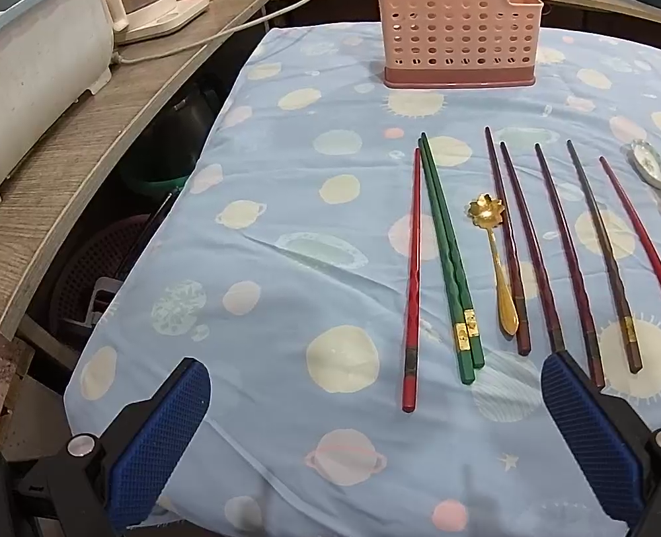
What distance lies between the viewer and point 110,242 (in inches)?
25.85

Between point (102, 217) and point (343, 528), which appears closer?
point (343, 528)

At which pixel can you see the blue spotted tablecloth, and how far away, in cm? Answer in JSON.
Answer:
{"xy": [266, 272], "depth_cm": 30.4}

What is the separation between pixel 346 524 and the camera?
190mm

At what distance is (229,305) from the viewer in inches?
11.45

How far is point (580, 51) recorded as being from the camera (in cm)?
45.1

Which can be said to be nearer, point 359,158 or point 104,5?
point 359,158

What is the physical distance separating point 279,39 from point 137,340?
1.706 feet

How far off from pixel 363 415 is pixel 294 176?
0.739 ft

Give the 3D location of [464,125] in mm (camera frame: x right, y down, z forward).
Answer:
(133, -144, 375)

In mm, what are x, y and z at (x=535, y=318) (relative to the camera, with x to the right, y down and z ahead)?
(133, 35, 242)

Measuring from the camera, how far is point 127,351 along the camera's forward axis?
287 mm

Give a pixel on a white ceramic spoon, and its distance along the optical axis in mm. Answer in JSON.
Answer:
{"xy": [660, 179], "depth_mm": 276}

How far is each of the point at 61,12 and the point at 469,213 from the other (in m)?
0.501

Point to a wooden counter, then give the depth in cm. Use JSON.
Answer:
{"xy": [108, 127], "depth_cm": 37.9}

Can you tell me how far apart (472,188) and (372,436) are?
216 mm

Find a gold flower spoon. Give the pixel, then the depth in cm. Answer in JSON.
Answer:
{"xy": [494, 252], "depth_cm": 27.9}

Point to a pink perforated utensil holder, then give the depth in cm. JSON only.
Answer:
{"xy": [458, 21], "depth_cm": 35.9}

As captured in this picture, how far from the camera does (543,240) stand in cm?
27.7

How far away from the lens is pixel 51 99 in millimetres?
370

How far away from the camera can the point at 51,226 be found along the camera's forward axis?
0.291 meters

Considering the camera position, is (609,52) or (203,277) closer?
(203,277)
